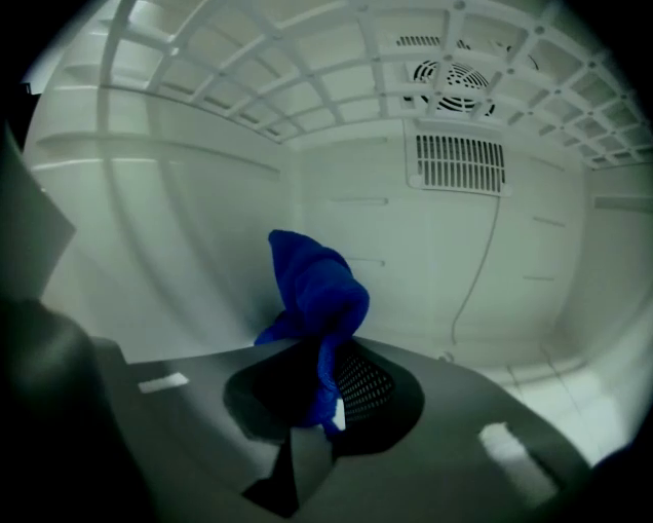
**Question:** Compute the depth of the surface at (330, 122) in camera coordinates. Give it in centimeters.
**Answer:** 10.3 cm

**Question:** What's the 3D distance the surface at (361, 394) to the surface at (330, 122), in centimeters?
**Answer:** 19.4 cm

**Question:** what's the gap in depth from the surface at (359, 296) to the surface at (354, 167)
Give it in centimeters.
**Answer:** 4.0 cm

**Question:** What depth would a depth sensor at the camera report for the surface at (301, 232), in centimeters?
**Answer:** 17.0 cm

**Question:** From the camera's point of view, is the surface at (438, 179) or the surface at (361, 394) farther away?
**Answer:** The surface at (438, 179)

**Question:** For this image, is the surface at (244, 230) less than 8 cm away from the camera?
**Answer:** No

